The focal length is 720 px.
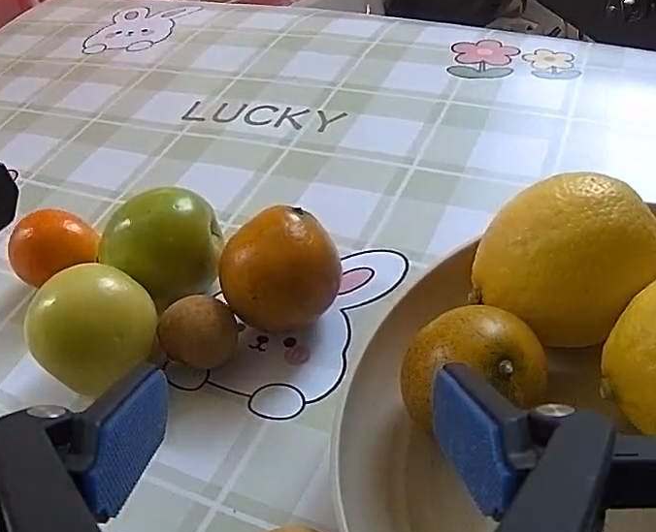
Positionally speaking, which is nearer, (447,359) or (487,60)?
(447,359)

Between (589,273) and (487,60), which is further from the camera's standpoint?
(487,60)

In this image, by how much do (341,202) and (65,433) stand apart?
0.781 ft

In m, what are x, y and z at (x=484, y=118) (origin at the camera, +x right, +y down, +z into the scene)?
(0.080, -0.074, 0.358)

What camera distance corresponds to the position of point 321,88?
398 millimetres

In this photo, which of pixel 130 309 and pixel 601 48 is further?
pixel 601 48

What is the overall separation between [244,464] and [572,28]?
46.10 inches

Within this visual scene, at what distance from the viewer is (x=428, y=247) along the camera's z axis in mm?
295

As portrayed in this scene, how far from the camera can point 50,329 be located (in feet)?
0.75

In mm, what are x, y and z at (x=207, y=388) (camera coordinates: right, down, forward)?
(-43, 44, 254)

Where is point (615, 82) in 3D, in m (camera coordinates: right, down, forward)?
(0.160, -0.098, 0.370)

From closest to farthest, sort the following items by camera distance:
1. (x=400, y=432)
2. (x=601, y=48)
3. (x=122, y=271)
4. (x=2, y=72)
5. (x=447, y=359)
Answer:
(x=447, y=359) → (x=400, y=432) → (x=122, y=271) → (x=601, y=48) → (x=2, y=72)

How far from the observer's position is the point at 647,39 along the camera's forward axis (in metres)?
0.95

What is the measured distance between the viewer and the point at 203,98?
407mm

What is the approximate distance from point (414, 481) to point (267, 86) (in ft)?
0.87

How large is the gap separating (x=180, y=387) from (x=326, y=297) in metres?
0.06

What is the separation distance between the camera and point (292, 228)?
0.25 meters

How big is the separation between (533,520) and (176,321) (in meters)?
0.19

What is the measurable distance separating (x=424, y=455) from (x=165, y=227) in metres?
0.12

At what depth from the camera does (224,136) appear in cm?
37.4

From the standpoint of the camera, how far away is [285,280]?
244 mm

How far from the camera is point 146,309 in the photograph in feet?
0.80

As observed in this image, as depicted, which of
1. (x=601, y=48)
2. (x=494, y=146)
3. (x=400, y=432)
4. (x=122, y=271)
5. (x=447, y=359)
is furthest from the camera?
(x=601, y=48)
